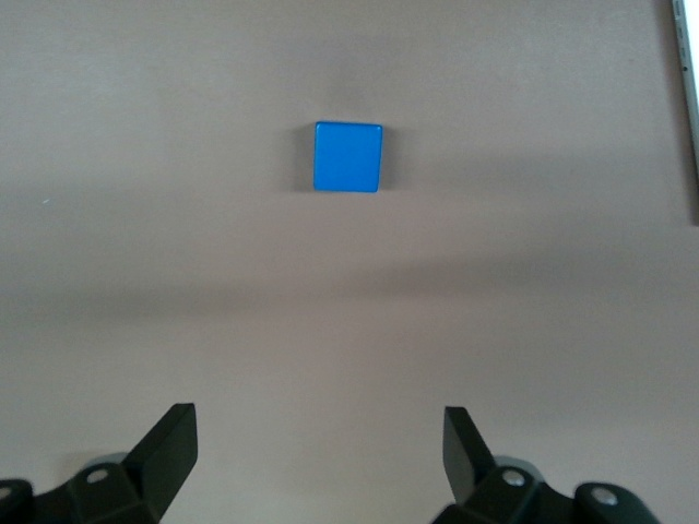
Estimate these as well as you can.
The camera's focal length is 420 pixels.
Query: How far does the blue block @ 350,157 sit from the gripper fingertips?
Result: Something like 8.0in.
